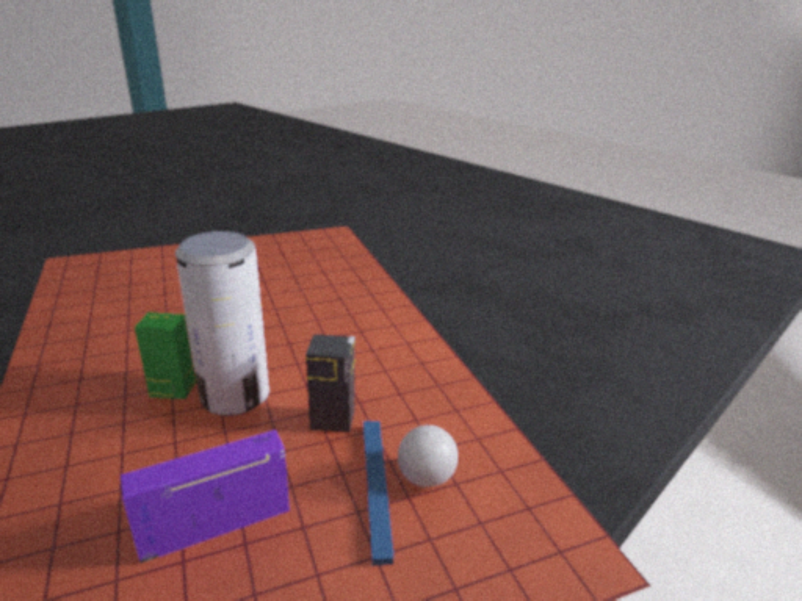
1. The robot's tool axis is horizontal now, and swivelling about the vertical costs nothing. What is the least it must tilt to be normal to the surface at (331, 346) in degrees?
89°
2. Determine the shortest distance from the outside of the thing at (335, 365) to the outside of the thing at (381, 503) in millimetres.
9 millimeters
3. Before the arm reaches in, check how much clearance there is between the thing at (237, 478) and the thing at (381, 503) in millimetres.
50 millimeters
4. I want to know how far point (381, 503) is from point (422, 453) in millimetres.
41 millimeters
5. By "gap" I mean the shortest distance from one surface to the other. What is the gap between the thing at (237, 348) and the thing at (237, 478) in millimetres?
84 millimeters
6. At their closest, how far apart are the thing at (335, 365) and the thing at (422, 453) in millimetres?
50 millimeters
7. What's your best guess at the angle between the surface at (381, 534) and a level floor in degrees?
0°
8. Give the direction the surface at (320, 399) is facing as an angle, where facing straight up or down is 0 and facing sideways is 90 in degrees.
90°
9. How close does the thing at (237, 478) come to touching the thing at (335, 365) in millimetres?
61 millimeters
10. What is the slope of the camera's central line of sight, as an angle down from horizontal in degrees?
28°
